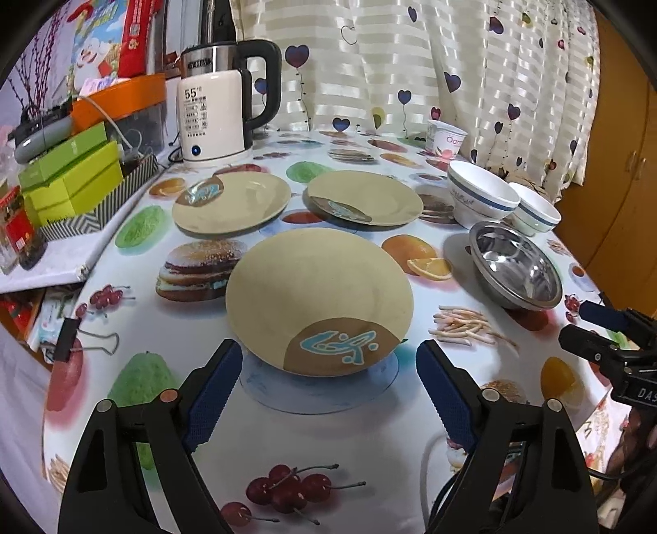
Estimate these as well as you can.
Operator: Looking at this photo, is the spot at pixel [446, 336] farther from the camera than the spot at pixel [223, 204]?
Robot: no
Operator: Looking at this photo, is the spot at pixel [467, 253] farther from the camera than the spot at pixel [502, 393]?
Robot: yes
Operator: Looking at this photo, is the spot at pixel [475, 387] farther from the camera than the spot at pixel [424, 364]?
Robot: no
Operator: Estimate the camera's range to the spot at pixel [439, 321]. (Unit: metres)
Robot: 0.198 m
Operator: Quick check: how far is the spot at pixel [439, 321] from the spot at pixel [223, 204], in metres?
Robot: 0.272 m
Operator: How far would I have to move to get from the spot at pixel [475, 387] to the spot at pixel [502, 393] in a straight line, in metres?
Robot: 0.128 m
